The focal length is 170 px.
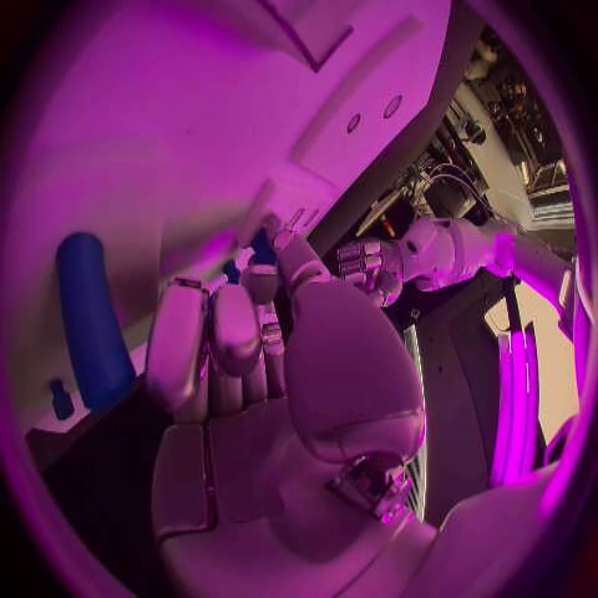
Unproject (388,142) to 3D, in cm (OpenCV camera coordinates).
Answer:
(11.5, -15.4, 15.2)

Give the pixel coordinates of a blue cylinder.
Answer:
(90, 318)

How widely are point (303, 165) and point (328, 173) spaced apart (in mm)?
45

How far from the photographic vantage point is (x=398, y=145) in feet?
0.632

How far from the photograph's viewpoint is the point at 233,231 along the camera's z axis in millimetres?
112

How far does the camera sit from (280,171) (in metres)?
0.096

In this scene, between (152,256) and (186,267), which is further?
(186,267)

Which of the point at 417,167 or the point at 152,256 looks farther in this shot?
the point at 417,167

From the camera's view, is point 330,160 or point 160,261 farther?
point 330,160

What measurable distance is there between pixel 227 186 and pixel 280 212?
0.188 ft

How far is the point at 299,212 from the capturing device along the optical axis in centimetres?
15.5

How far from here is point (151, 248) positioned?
63mm

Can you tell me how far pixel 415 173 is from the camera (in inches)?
35.23

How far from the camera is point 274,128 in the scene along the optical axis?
0.222 ft

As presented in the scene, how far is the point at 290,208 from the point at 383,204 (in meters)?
1.488

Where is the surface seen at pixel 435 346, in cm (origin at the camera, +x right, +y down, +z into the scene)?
(205.2, 55.4, 189.1)

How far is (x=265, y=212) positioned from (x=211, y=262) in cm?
5.2

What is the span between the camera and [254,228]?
0.117 m
